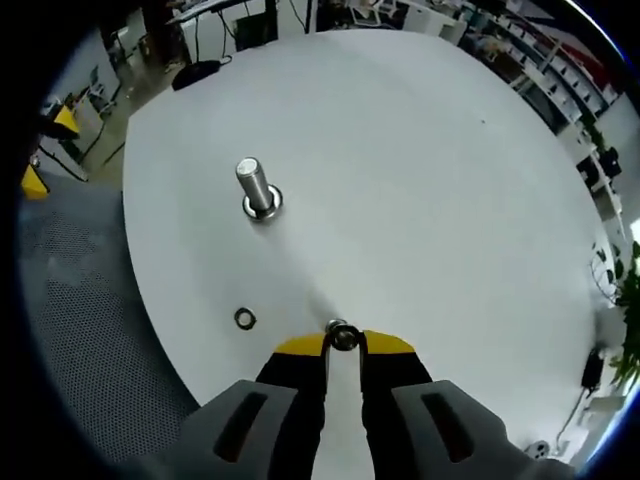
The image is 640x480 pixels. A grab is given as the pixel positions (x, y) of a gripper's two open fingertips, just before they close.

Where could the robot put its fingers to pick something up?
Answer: [[226, 190], [289, 192]]

